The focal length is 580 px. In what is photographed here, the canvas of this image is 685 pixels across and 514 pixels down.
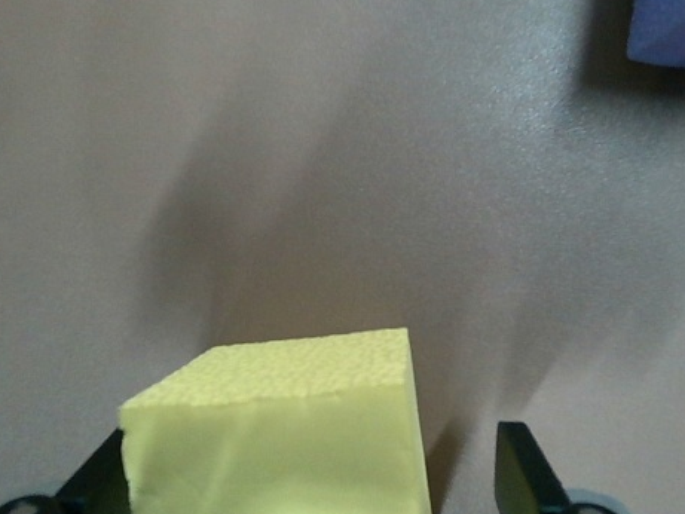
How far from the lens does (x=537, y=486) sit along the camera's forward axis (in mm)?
118

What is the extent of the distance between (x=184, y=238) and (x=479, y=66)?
0.102 m

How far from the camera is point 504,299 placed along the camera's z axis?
16.9cm

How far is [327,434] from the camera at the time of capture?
11.6 cm

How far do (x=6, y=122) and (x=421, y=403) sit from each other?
6.12 inches

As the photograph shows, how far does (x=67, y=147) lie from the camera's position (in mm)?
180

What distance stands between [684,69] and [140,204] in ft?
0.543

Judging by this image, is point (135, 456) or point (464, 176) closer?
point (135, 456)

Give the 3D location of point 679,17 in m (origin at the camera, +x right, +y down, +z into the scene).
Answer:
(0.078, -0.056, 0.128)

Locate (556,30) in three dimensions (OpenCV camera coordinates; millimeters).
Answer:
(62, -66, 161)

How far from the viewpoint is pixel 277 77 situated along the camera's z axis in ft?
0.562

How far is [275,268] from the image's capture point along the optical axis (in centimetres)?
17.6

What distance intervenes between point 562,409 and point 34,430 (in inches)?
6.47

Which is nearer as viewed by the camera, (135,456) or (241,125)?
(135,456)

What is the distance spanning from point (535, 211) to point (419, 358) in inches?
2.18

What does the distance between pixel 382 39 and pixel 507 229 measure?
0.220 feet

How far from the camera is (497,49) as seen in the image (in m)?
0.164

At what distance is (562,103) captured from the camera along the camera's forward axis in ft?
0.533

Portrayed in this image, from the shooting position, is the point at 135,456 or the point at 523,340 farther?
the point at 523,340

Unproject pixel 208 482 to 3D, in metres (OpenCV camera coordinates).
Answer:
(-0.027, 0.045, 0.119)

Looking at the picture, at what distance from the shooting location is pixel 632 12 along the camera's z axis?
0.520ft
